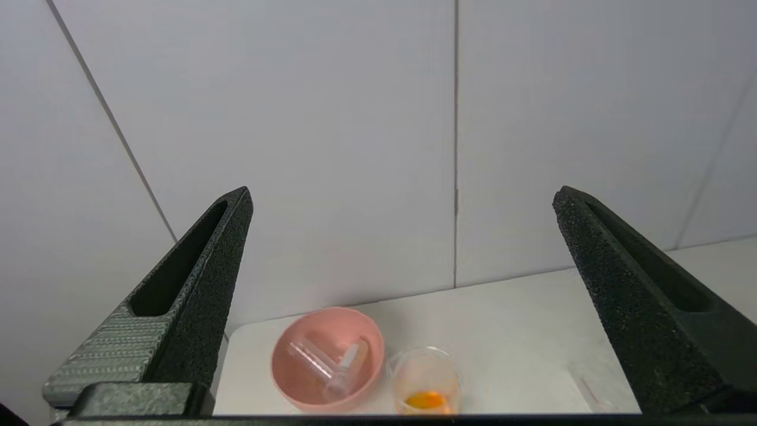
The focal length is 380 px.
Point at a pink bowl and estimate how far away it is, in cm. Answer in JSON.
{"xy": [335, 326], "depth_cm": 56.0}
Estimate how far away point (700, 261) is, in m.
0.628
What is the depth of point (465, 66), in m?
0.445
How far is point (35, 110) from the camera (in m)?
0.414
